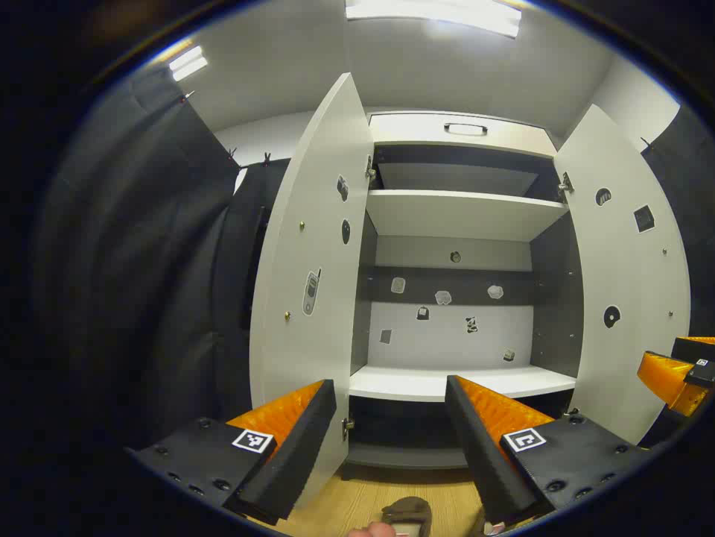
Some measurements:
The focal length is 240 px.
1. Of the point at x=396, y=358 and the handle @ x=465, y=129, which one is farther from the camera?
the point at x=396, y=358
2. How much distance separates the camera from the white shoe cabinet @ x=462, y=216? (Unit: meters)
0.541 meters
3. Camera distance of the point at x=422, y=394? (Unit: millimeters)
354 millimeters
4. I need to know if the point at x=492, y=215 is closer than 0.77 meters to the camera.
yes
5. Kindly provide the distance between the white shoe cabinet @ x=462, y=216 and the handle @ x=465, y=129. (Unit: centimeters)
28.4 centimeters
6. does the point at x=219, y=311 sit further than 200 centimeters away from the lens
no
